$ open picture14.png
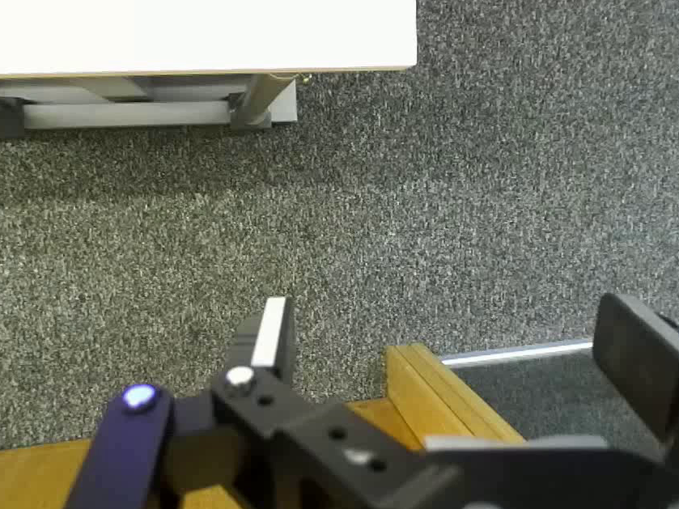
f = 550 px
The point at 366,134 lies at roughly 1.13 m from the camera.
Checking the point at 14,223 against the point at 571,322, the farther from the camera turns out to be the point at 571,322.
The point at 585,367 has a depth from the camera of 1.31 m.
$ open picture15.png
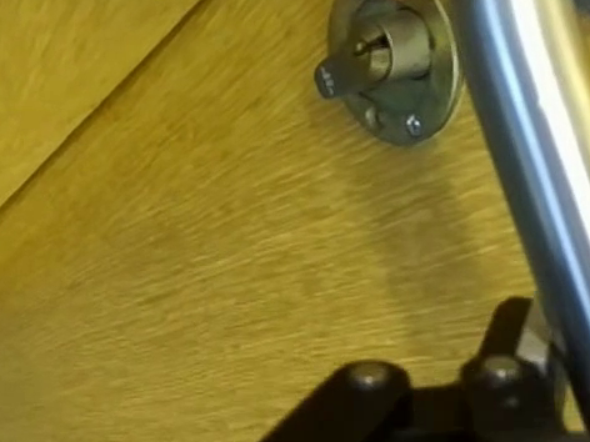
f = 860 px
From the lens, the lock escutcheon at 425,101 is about 0.21 m away.
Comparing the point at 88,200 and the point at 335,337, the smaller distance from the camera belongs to the point at 335,337.
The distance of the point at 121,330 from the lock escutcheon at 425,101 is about 0.26 m.
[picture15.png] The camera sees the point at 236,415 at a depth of 0.36 m.
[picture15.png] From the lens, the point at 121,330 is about 0.43 m away.
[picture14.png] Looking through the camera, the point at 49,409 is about 1.10 m away.
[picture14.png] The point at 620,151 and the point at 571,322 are 0.40 m apart.
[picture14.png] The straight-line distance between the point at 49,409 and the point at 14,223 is 0.37 m.
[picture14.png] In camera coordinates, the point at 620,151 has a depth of 1.26 m.
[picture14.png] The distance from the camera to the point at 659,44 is 1.23 m.
